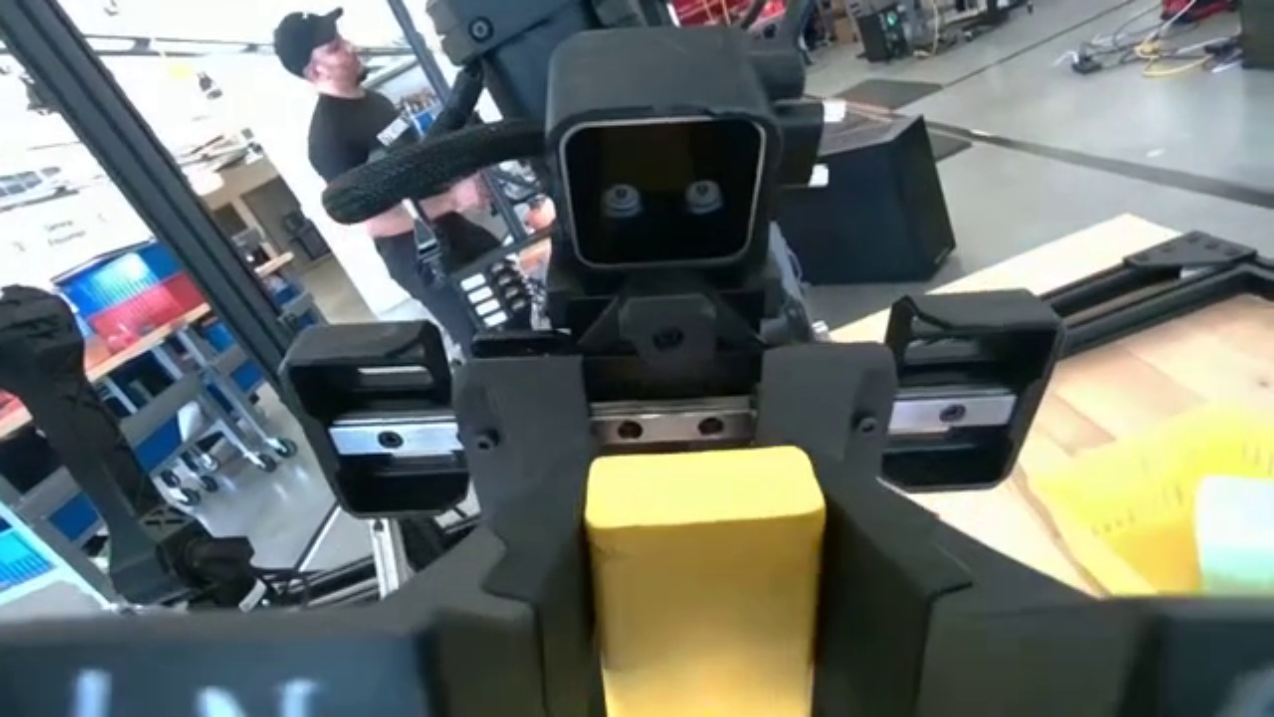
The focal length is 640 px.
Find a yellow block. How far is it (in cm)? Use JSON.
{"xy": [701, 518], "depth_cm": 7.7}
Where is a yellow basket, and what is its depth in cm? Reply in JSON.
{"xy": [1117, 498], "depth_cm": 35.6}
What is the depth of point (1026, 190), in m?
2.686
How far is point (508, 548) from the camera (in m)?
0.067
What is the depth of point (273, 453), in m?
3.682
